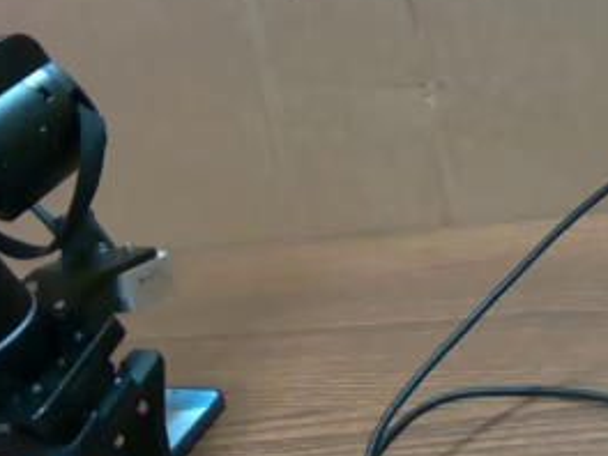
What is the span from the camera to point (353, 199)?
0.672 meters

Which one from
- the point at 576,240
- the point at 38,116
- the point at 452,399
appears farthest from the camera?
the point at 576,240

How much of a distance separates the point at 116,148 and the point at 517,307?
1.417 feet

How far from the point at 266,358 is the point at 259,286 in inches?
4.78

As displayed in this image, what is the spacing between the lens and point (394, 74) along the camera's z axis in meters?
0.612

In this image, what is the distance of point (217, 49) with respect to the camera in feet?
2.188

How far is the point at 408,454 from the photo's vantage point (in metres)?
0.381

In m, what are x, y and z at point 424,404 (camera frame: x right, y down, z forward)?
(0.069, 0.100, 0.413)

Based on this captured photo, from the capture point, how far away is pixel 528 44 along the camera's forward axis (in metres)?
0.561

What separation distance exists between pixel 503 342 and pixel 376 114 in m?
0.253

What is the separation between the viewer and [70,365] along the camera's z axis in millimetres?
362

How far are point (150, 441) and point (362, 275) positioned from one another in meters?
0.244

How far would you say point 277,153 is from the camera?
0.683 meters

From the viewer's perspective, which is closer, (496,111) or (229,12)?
(496,111)

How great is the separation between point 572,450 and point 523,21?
0.340 meters

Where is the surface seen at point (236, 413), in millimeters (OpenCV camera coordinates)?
(-40, 114, 464)

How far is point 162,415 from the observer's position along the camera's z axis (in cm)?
40.0

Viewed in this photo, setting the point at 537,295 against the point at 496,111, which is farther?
the point at 496,111

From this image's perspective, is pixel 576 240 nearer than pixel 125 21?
Yes

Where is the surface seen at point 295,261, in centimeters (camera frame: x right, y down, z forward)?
(-0.4, 2.9, 65.8)

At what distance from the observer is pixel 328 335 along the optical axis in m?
0.524

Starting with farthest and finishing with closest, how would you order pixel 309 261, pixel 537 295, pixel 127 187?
pixel 127 187
pixel 309 261
pixel 537 295
